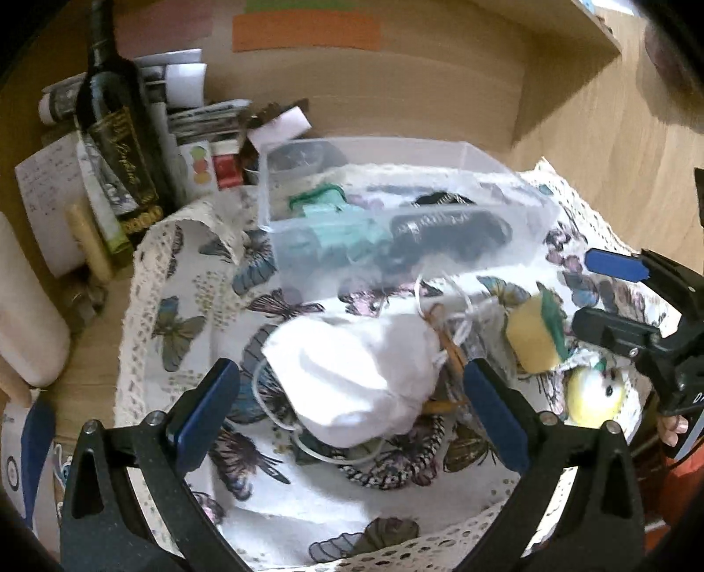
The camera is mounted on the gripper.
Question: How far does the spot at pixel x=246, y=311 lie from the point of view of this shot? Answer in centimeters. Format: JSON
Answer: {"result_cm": 18.2}

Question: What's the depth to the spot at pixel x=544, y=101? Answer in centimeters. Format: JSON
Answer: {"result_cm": 32.1}

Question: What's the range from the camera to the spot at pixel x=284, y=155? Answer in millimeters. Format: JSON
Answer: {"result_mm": 257}

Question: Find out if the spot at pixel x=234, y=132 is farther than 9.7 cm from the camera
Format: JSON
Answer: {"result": true}

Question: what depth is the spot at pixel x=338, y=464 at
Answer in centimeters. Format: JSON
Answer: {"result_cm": 11.2}

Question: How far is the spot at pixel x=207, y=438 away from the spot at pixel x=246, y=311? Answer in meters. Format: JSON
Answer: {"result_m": 0.120}

